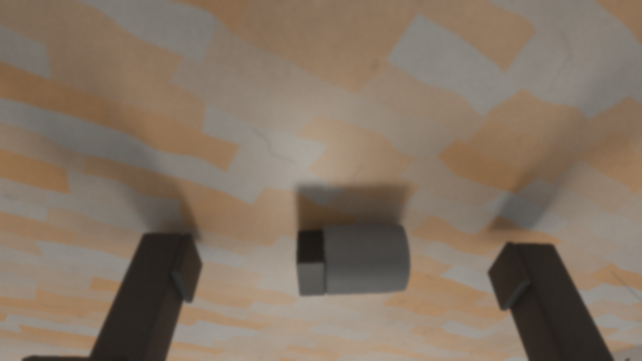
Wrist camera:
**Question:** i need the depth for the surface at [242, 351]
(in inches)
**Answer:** 7.7 in

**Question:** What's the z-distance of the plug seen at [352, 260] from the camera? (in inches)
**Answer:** 4.2 in

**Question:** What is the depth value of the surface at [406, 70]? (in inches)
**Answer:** 3.2 in

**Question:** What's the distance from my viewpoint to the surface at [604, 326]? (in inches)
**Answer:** 7.3 in

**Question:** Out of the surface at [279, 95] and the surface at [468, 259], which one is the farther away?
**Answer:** The surface at [468, 259]

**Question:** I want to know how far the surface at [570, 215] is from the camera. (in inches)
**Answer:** 4.7 in

